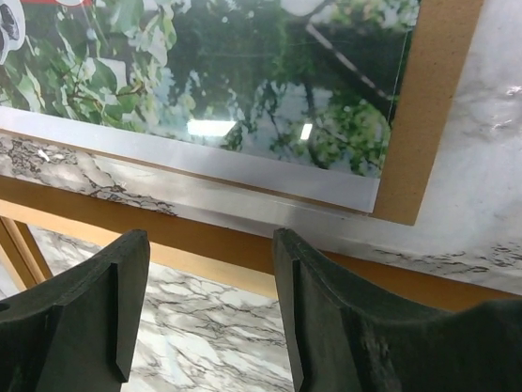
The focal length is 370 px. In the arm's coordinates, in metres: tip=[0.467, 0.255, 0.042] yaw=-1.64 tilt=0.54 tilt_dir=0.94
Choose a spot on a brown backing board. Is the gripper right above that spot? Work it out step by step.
Brown backing board: at (435, 83)
Where the gripper would land: (232, 209)
Offset right in the image ≈ 0.064 m
Offset up in the image ≈ 0.066 m
Image right, in the arm's axes = (cos(yaw), sin(yaw)) = (cos(-1.64), sin(-1.64)) = (-0.069, -0.998)
Image up, in the arm's axes = (-sin(yaw), cos(yaw)) = (0.998, -0.069)
Move = offset right × image right + offset up × image up = 0.064 × (-0.069, -0.998) + 0.066 × (0.998, -0.069) = (0.061, -0.068) m
New position = tip + move = (0.467, 0.255) + (0.061, -0.068) = (0.528, 0.187) m
Length of the move = √(0.061² + (-0.068)²) = 0.091 m
Lined up (within 0.02 m)? 0.091 ≥ 0.02, so no
